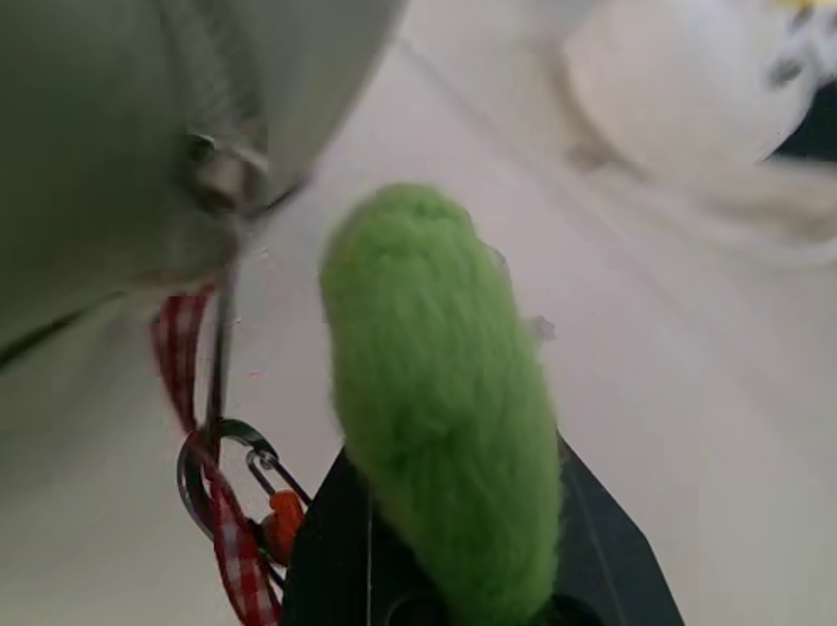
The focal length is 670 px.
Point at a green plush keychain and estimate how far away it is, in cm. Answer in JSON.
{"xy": [440, 392], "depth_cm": 5.7}
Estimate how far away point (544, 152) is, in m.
0.321
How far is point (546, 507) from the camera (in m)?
0.062
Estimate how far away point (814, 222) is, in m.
0.356
